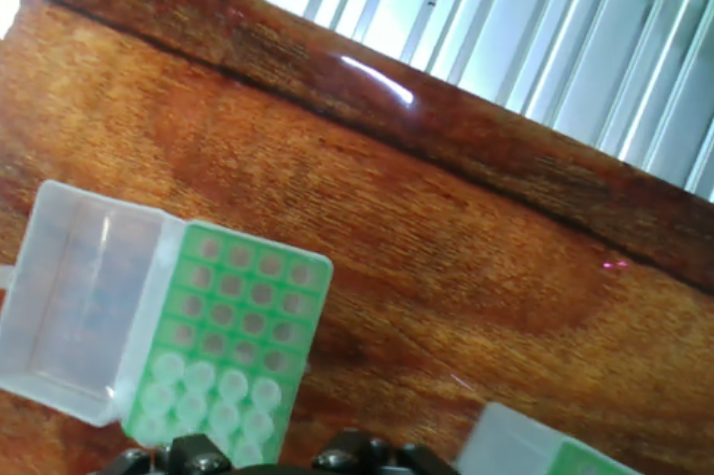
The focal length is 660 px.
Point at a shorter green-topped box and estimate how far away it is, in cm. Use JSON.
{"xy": [163, 310], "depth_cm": 36.1}
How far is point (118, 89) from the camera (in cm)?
49.6
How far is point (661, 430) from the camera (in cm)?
51.5
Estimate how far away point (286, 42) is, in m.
0.503
